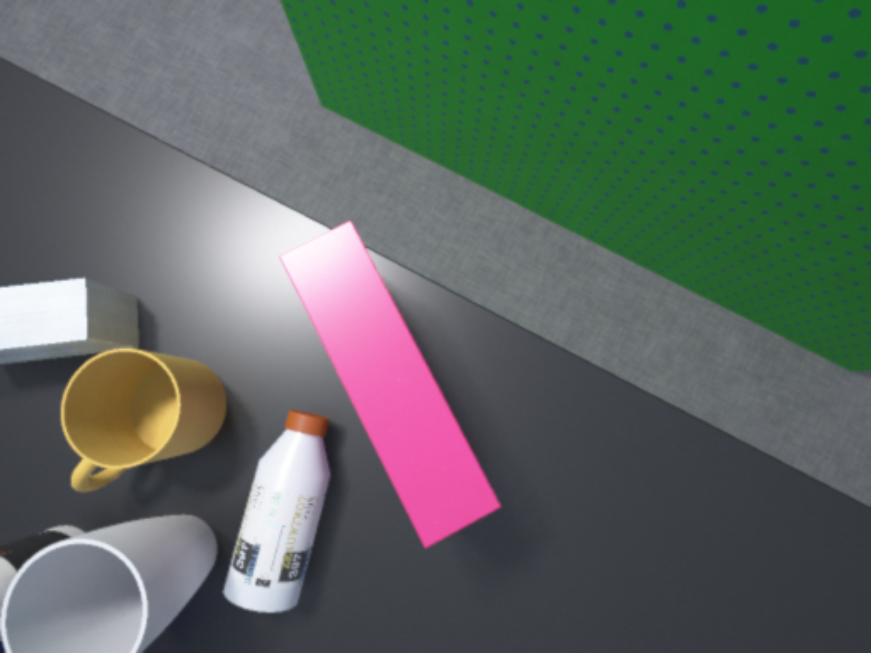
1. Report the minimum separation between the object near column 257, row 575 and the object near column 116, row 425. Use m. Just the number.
0.047
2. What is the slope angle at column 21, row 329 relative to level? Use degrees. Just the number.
0
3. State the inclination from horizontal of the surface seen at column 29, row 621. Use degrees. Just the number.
88
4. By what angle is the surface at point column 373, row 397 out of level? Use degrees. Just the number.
0
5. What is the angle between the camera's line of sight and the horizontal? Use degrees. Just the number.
82
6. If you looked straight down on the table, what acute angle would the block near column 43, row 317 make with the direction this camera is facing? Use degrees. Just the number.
84
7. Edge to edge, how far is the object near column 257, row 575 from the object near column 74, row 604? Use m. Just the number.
0.016
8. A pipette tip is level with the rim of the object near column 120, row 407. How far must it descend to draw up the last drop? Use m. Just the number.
0.075
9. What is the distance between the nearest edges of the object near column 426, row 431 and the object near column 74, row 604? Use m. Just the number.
0.145
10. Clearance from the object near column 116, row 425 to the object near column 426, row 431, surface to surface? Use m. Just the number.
0.103
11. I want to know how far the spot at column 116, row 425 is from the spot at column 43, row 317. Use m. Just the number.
0.092
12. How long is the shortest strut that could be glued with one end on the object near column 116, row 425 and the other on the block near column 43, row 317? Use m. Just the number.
0.020
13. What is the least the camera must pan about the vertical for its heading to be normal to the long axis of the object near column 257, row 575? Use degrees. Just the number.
77
